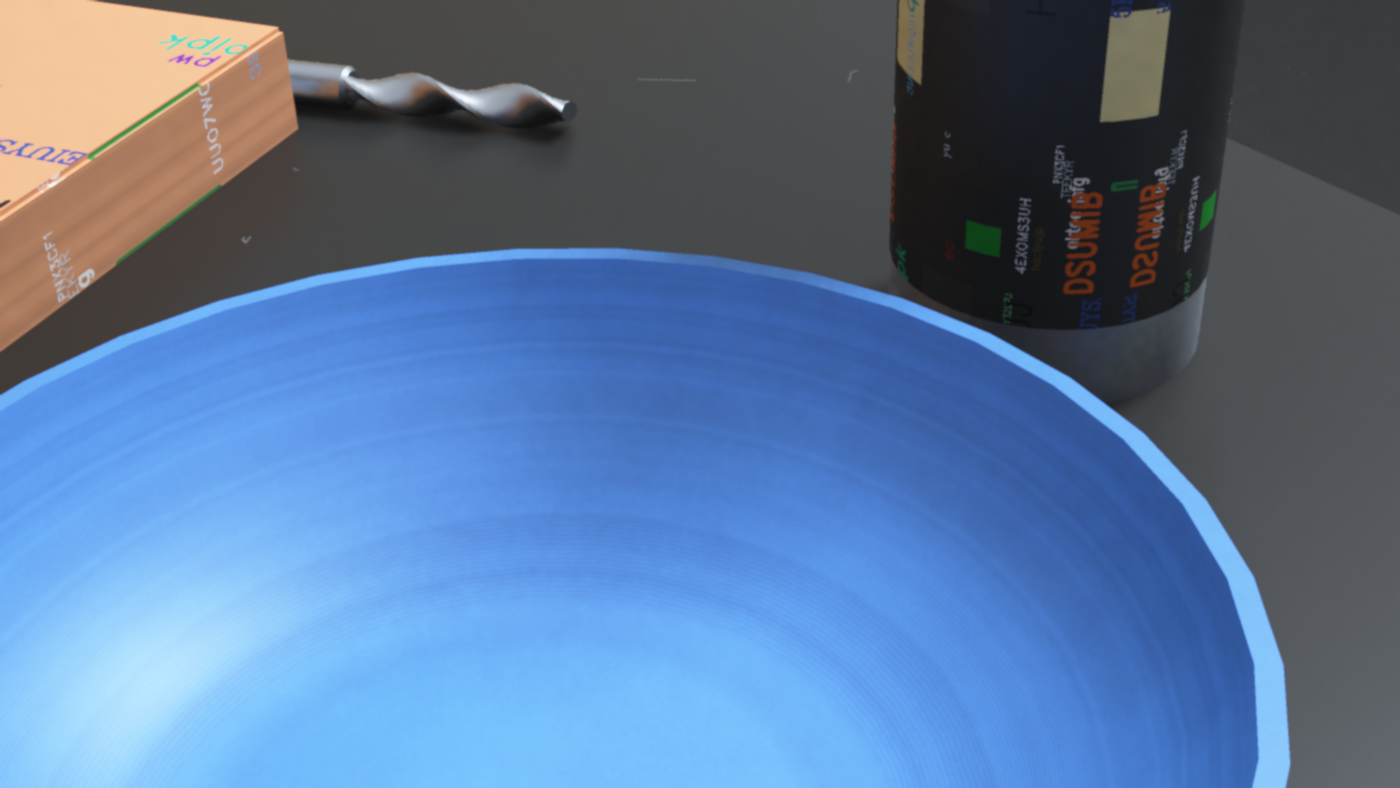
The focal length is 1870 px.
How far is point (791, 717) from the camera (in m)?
0.243
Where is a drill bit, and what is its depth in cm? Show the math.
Position in the image: (425, 96)
Endpoints: (291, 82), (576, 111)
Size in the image = sqrt((576 - 291)**2 + (111 - 82)**2) = 286 px
True size ~ 6.6 cm
Depth = focal length * true size / size in the image = 1870 * 6.6 / 286 = 43.2 cm
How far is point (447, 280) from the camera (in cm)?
27.5
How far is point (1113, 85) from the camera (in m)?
0.278
